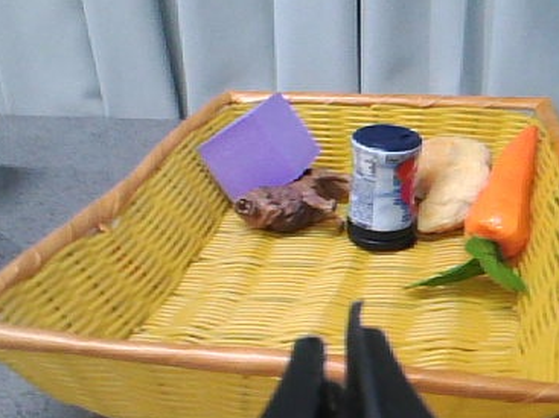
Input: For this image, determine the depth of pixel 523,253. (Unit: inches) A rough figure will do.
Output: Approximately 18 in.
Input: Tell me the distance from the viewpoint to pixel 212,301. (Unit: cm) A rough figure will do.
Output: Pixel 212,301 sits about 47 cm away.
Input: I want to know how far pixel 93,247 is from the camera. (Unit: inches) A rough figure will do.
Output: 17 in from the camera.
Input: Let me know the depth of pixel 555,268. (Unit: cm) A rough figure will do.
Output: Around 41 cm.
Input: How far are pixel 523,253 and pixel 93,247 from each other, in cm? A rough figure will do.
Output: Around 26 cm, point to point.
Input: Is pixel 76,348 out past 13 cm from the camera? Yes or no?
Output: Yes.
